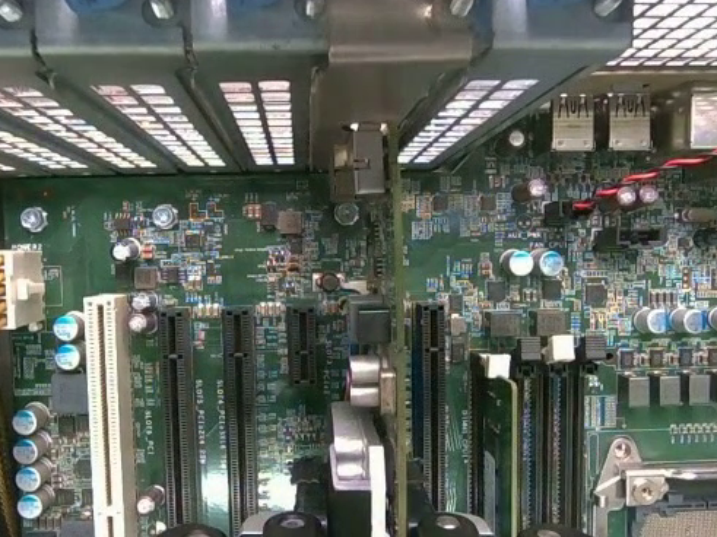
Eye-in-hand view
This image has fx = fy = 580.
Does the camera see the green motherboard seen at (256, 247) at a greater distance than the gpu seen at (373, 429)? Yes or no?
Yes.
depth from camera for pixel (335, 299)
18.8 cm.
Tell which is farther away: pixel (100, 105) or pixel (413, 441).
Pixel (413, 441).
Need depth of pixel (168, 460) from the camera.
18.2 cm.
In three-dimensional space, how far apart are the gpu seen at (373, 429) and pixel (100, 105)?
9.2 cm.
